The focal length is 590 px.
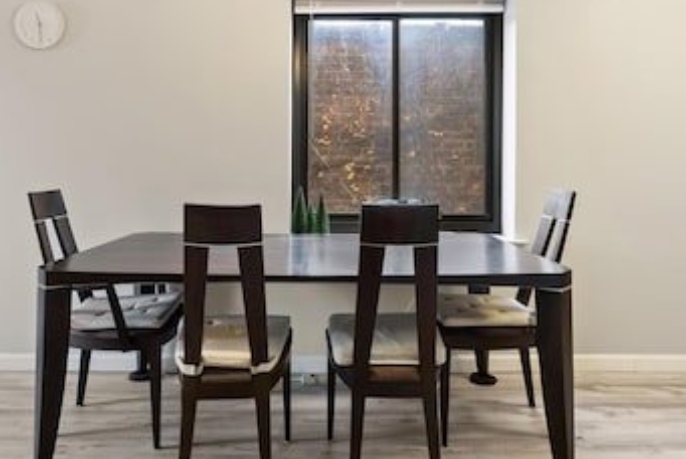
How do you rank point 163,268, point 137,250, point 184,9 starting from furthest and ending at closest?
point 184,9
point 137,250
point 163,268

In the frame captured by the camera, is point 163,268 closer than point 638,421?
Yes

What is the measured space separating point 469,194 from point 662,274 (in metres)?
1.09

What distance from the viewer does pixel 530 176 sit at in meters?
3.24

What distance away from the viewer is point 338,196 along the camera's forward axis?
11.4 ft

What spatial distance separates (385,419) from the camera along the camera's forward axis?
2.72 metres

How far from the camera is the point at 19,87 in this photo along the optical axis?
3050 mm

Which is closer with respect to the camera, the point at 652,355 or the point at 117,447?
the point at 117,447

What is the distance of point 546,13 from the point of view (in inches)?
124

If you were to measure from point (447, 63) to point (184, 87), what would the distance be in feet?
5.03

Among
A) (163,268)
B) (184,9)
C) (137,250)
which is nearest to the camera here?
(163,268)

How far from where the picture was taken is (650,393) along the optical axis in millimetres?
3046

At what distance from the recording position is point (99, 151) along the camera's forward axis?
3106mm

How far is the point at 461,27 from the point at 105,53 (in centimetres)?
203

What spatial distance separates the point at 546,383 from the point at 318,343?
1454 millimetres

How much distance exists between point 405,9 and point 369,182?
102cm

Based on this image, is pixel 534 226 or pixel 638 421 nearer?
pixel 638 421

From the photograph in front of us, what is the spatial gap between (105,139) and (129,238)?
2.38 ft

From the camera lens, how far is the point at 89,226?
10.3 feet

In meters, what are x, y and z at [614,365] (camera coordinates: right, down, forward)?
(1.44, 0.70, 3.33)

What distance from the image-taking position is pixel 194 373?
1.91 meters

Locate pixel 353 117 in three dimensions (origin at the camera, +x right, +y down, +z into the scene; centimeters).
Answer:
(6, -67, 343)

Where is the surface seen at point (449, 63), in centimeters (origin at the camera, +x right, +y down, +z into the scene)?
(63, -99, 343)
